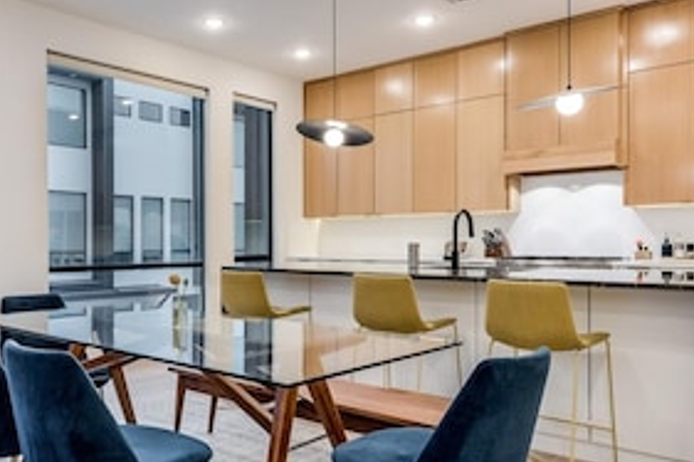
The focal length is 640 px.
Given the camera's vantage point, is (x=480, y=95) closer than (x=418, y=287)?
No

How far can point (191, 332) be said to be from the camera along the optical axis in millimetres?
2594

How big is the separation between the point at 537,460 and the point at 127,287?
3796mm

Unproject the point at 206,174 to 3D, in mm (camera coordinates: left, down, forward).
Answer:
(1461, -561, 6222)

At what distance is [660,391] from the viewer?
10.4 ft

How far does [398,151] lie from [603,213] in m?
2.03

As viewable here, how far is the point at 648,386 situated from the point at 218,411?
2404 millimetres

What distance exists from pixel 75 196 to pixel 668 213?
493 cm

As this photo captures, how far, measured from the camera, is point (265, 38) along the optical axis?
5.90 m

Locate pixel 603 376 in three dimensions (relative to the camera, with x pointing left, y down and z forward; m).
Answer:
(-1.22, 0.72, 3.31)

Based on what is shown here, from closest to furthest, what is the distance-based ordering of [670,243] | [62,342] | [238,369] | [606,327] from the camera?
[238,369] → [62,342] → [606,327] → [670,243]

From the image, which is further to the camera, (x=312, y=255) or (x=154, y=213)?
(x=312, y=255)

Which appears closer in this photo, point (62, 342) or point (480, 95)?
point (62, 342)

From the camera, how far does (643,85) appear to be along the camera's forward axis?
544 centimetres

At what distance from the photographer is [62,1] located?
15.5 feet

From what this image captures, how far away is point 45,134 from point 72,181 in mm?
537

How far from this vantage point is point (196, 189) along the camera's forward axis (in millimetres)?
6269

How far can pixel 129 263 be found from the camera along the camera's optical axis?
5.63 m

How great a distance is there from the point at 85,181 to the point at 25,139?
743mm

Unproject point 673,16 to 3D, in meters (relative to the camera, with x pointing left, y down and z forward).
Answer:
(-2.42, -1.64, 5.32)

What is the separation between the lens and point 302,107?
24.7 ft

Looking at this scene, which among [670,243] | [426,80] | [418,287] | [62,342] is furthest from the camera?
[426,80]

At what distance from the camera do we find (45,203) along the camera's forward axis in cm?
475
